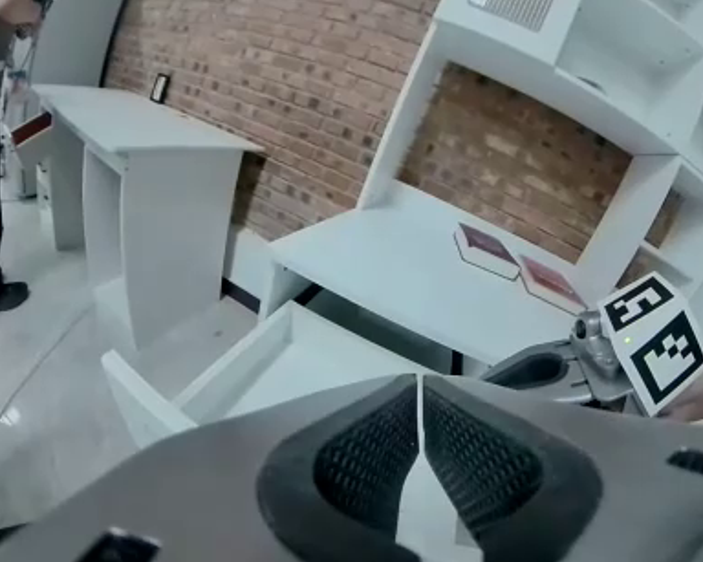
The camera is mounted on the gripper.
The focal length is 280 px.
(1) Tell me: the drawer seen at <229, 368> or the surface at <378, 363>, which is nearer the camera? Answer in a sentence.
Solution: The nearer one is the drawer seen at <229, 368>.
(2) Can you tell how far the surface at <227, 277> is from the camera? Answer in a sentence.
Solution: I'd say 136.8 cm.
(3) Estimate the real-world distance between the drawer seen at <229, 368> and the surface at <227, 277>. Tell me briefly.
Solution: About 109.0 cm, straight-line.
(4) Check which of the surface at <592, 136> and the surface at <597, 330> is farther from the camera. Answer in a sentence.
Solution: The surface at <592, 136>, it's more distant.
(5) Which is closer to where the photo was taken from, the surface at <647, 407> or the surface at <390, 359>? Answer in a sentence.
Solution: I'd say the surface at <647, 407>.
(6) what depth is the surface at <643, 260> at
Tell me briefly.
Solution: Estimated at 63.5 cm.
